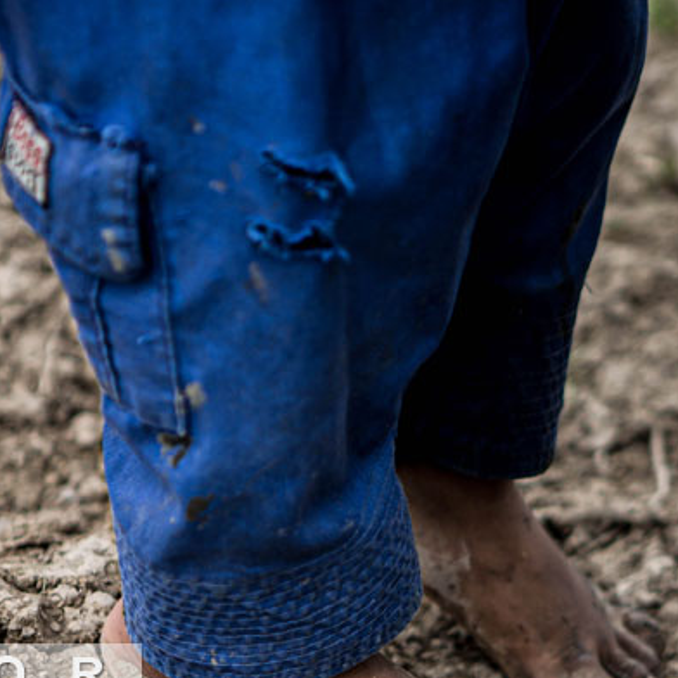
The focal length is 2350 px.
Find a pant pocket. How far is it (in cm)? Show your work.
Position in the image: (95, 246)
Edge pixels: (9, 80), (172, 433)
Size in pixels = sqrt((172 - 9)^2 + (433 - 80)^2) = 389 px
True size ≈ 13.0 cm
Distance from the camera = focal length * true size / size in pixels = 2350 * 13.0 / 389 = 78.5 cm
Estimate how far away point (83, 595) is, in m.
1.006
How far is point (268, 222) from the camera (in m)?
0.772
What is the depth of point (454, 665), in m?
1.075
